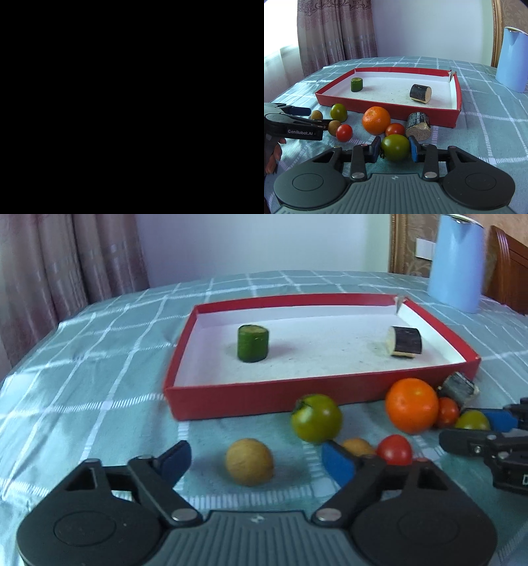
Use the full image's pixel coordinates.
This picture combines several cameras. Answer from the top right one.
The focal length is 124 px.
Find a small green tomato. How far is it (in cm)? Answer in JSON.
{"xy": [396, 146], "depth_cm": 11.5}
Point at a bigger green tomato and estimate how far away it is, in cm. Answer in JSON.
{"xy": [338, 112], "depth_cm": 20.2}
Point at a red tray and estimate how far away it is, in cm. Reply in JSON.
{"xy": [389, 107], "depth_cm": 19.3}
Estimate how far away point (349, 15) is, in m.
0.840
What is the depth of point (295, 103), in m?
0.300
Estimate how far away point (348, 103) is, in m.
0.228
